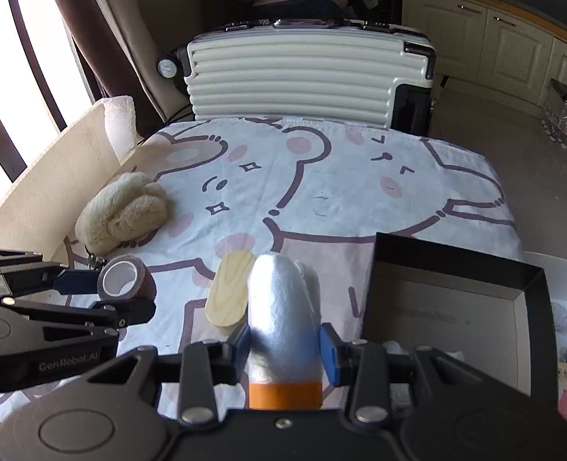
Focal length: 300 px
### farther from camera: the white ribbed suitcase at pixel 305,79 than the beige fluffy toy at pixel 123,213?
yes

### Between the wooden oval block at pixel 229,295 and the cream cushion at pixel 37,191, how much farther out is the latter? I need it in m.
0.063 m

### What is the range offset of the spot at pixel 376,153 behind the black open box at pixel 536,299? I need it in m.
0.251 m

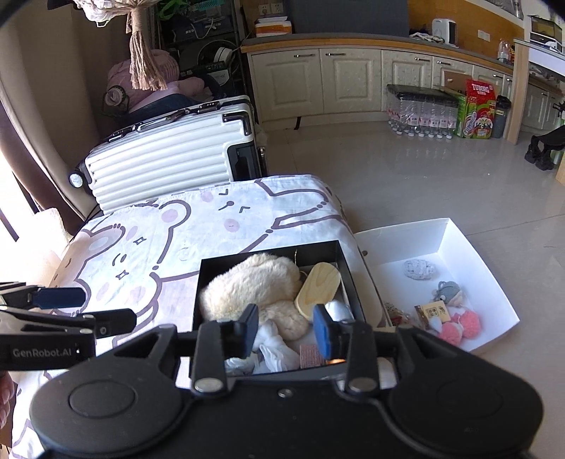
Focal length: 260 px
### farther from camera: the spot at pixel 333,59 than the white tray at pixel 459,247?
yes

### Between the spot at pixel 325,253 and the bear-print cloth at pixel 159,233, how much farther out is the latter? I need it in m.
0.157 m

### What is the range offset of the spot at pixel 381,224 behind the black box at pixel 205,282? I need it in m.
0.393 m

